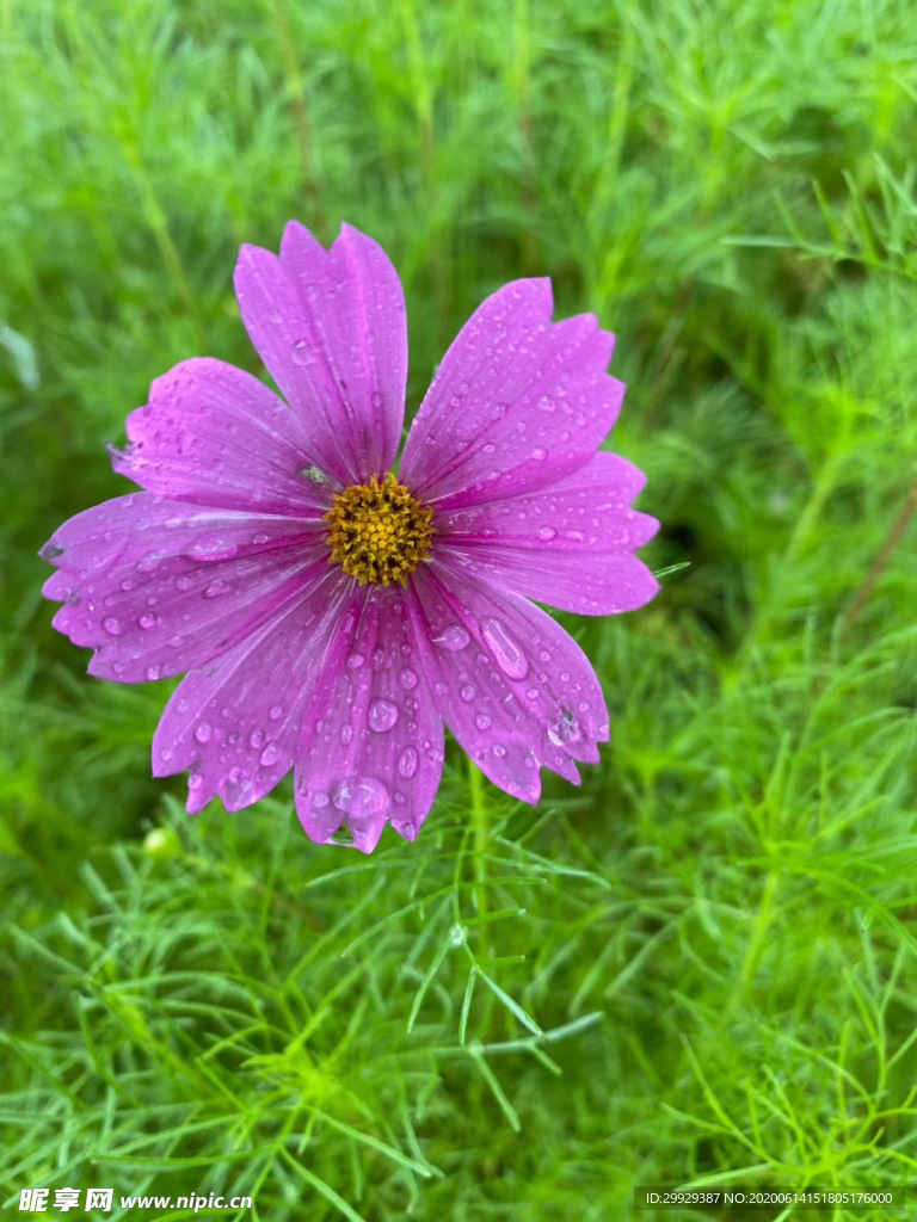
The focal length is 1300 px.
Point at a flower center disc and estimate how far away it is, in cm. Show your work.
Position in the image: (377, 530)
Edge pixels: (354, 485), (404, 582)
Apparent span = √((404 − 354)² + (582 − 485)²) = 109 px
True span ≈ 1.4 cm
Distance = focal length × true span ÷ apparent span = 1300 × 1.4 ÷ 109 = 16.7 cm
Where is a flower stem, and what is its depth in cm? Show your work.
Position in the image: (478, 833)
Edge pixels: (469, 758), (482, 915)
Apparent span = √((482 − 469)² + (915 − 758)²) = 158 px
True span ≈ 2.0 cm
Distance = focal length × true span ÷ apparent span = 1300 × 2.0 ÷ 158 = 16.5 cm
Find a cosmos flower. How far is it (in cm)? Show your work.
Position in the image: (364, 549)
Edge pixels: (154, 754), (595, 319)
Apparent span = √((595 − 154)² + (754 − 319)²) = 619 px
True span ≈ 7.2 cm
Distance = focal length × true span ÷ apparent span = 1300 × 7.2 ÷ 619 = 15.1 cm
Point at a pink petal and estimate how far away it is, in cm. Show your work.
Position in the image: (173, 580)
Edge pixels: (47, 596), (325, 556)
Apparent span = √((325 − 47)² + (596 − 556)²) = 281 px
True span ≈ 3.2 cm
Distance = focal length × true span ÷ apparent span = 1300 × 3.2 ÷ 281 = 14.8 cm
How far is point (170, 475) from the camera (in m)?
0.148
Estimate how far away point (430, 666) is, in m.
0.154
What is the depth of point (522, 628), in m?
0.151
